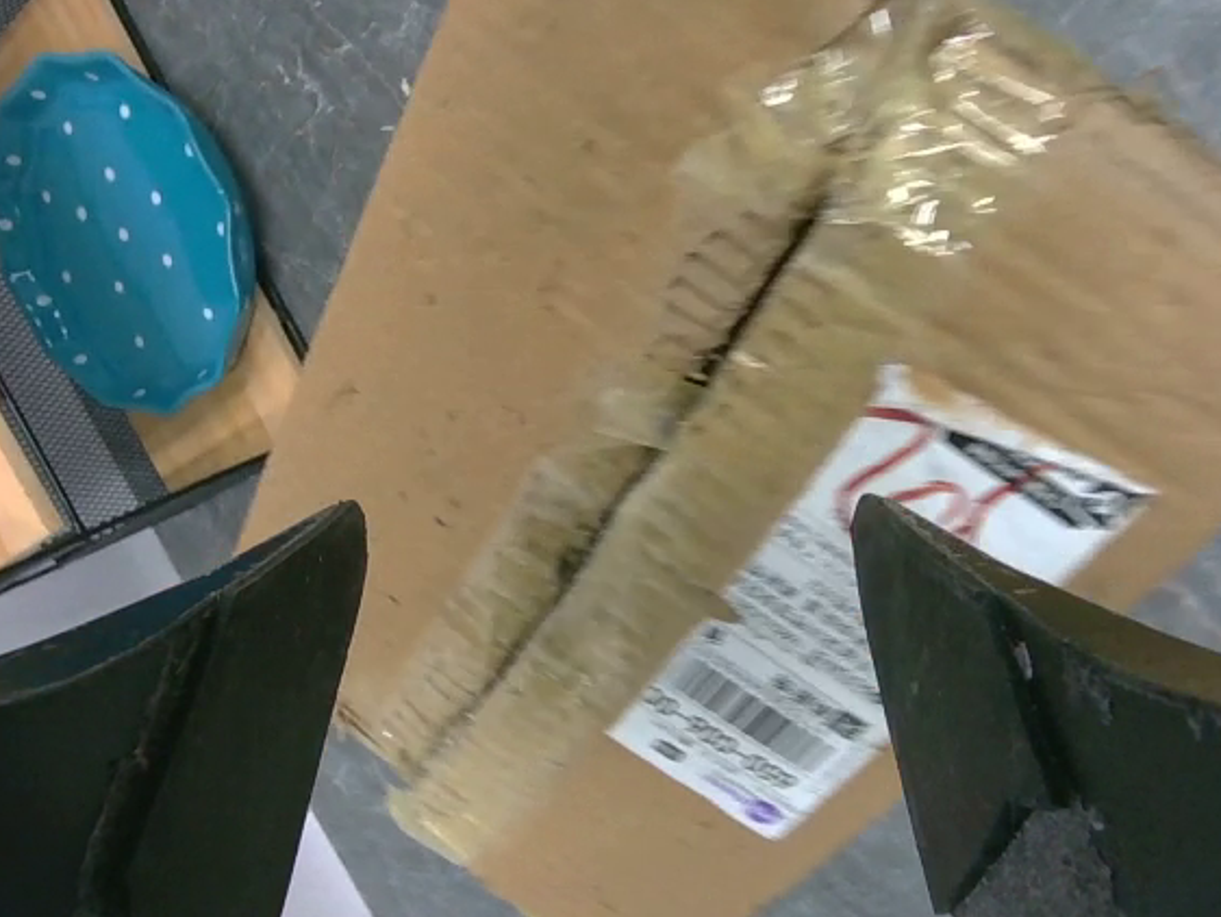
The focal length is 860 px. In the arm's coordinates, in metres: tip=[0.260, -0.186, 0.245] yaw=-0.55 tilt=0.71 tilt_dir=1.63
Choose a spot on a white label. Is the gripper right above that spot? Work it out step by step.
White label: pixel (763, 718)
Going straight down, the gripper lands at: (704, 440)
Error right in the picture ≈ 0.018 m
Error up in the picture ≈ -0.066 m
Picture right, in the arm's axes = (cos(yaw), sin(yaw)) = (cos(-0.55), sin(-0.55)) = (0.853, -0.523)
Picture up, in the arm's axes = (-sin(yaw), cos(yaw)) = (0.523, 0.853)
Move = error right × picture right + error up × picture up = 0.018 × (0.853, -0.523) + (-0.066) × (0.523, 0.853) = (-0.019, -0.066) m
Goal = tip + move = (0.260, -0.186) + (-0.019, -0.066) = (0.241, -0.252) m
Length of the move = √((-0.019)² + (-0.066)²) = 0.069 m
Lined up (within 0.02 m)? 0.069 ≥ 0.02, so no
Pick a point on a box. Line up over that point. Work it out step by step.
Box: pixel (1087, 337)
Going straight down, the gripper lands at: (704, 440)
Error right in the picture ≈ 0.072 m
Error up in the picture ≈ 0.030 m
Picture right, in the arm's axes = (cos(yaw), sin(yaw)) = (cos(-0.55), sin(-0.55)) = (0.853, -0.523)
Picture up, in the arm's axes = (-sin(yaw), cos(yaw)) = (0.523, 0.853)
Move = error right × picture right + error up × picture up = 0.072 × (0.853, -0.523) + 0.030 × (0.523, 0.853) = (0.077, -0.012) m
Goal = tip + move = (0.260, -0.186) + (0.077, -0.012) = (0.337, -0.198) m
Length of the move = √(0.077² + (-0.012)²) = 0.078 m
Lined up to begin with (within 0.02 m)? 0.078 ≥ 0.02, so no
